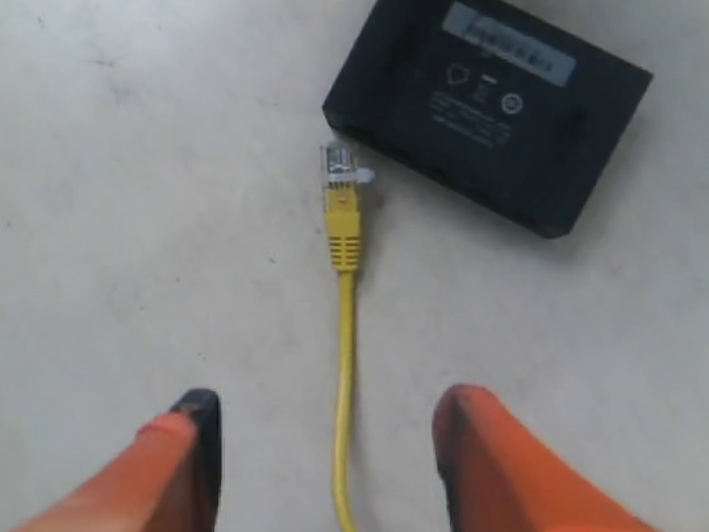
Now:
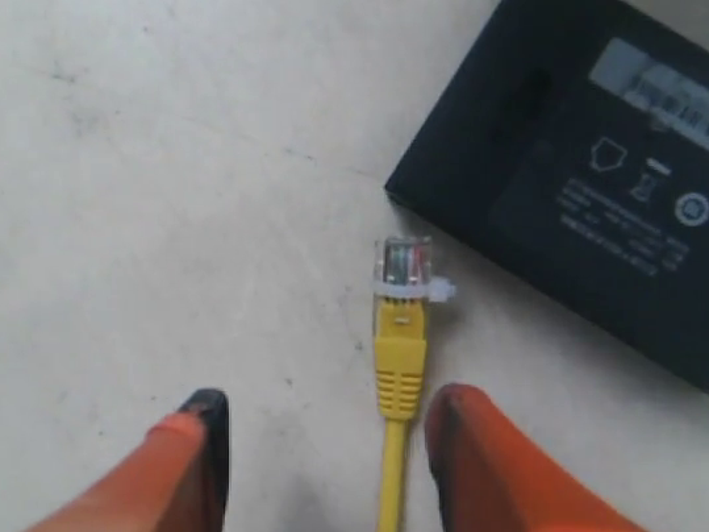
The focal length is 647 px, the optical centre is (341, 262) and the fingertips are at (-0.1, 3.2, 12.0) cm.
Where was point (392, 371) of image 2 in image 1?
[339, 237]
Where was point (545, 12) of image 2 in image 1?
out of view
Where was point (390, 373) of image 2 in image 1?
[337, 238]
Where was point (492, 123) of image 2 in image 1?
[385, 60]
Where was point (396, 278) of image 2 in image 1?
[335, 169]
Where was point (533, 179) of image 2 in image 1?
[413, 93]
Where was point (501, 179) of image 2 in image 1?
[394, 95]
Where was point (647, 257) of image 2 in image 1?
[487, 136]
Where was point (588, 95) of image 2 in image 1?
[442, 38]
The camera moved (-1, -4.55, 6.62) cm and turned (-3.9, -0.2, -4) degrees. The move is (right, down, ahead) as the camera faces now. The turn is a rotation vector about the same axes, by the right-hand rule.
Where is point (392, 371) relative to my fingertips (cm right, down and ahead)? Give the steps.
Same point in image 1: (339, 237)
Lens distortion: small
With the camera's turn undone = (339, 237) rotated by (3.9, 0.2, 4) degrees = (345, 193)
Parallax in y = 193 - 371 = -178 px
Pixels from centre = 193 - 262 = -69 px
Depth = (focal length * move down - pixels from centre * move ahead) / parallax = (647 * (-4.55) - (-69) * 6.62) / (-178) = (-2943.85 - (-456.78)) / (-178) = -2487.07 / (-178) = 14.0 cm
Right of the camera = (x - centre x) * depth / focal length = (392 - 341) * 14.0 / 647 = 1.1 cm
Down from the camera = (y - centre y) * depth / focal length = (371 - 262) * 14.0 / 647 = 2.4 cm
Offset = (right, down, depth) - fingertips = (1.1, 2.4, 14.0) - (-0.1, 3.2, 12.0) = (1.2, -0.8, 2.0) cm
Is that point where the fingertips would close? no
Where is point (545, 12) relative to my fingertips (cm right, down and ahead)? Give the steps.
Same point in image 1: out of view, so can't triangulate
Estimated depth: about 11.9 cm
Right of the camera = (x - centre x) * depth / focal length = (545 - 341) * 11.9 / 647 = 3.8 cm
Down from the camera = (y - centre y) * depth / focal length = (12 - 262) * 11.9 / 647 = -4.6 cm
Offset = (right, down, depth) - fingertips = (3.8, -4.6, 11.9) - (-0.1, 3.2, 12.0) = (3.9, -7.8, -0.1) cm
Is that point where the fingertips would close? no
